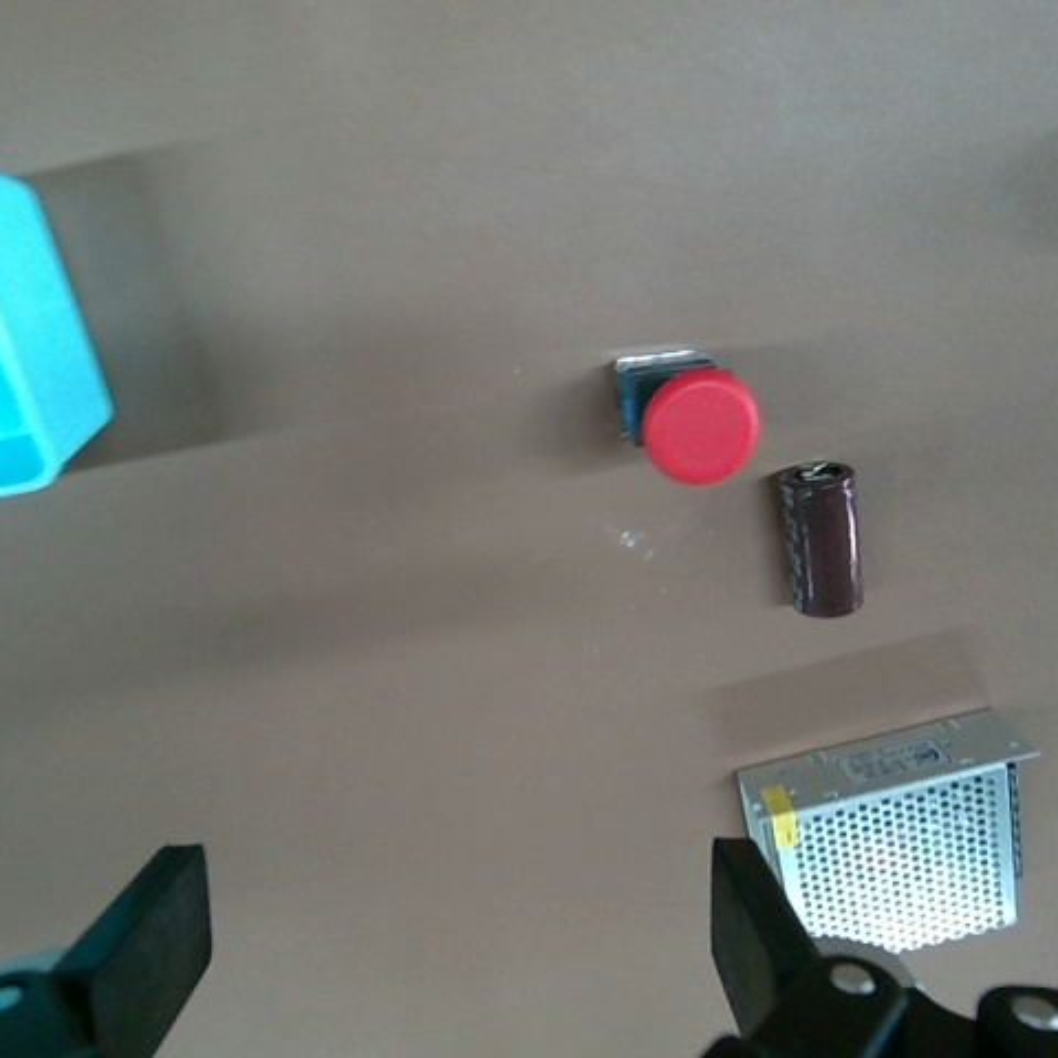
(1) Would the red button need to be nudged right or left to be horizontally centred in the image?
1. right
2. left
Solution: 2
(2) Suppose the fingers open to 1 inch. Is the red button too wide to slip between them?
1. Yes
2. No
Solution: 1
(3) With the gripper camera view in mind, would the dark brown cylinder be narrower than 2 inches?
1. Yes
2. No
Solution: 1
